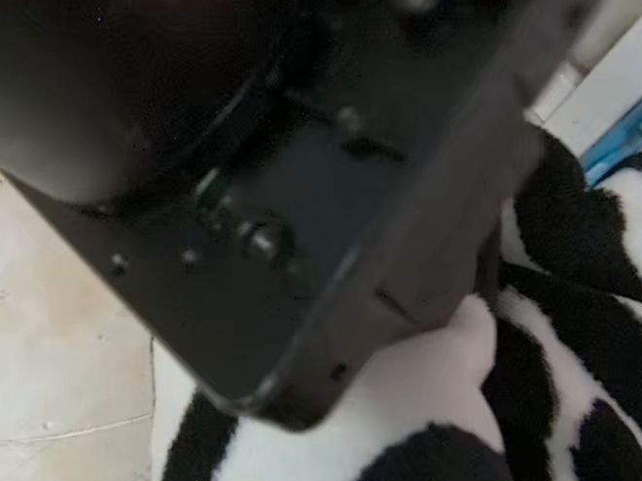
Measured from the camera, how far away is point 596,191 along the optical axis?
0.25 m

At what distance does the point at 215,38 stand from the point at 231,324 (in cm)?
3.3

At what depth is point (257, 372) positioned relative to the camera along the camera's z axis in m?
0.07

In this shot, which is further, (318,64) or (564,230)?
(564,230)

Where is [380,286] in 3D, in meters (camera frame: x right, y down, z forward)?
(0.007, 0.005, 0.078)

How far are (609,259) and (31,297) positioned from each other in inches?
7.79

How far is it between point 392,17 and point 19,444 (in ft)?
0.51

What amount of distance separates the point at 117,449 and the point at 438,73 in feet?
0.49

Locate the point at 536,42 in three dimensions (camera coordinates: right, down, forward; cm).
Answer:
(2.4, -2.0, 7.9)

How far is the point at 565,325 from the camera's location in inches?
9.09

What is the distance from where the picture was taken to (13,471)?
6.80 inches

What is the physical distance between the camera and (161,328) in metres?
0.08

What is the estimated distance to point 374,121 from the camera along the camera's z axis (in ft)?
0.26

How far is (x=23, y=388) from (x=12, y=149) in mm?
124

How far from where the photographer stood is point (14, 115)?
0.251 feet

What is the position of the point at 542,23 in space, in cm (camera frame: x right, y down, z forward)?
(2.4, -2.2, 7.9)

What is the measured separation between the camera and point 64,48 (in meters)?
0.07

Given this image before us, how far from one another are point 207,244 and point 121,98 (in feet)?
0.06

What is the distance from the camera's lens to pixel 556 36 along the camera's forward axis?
0.08m
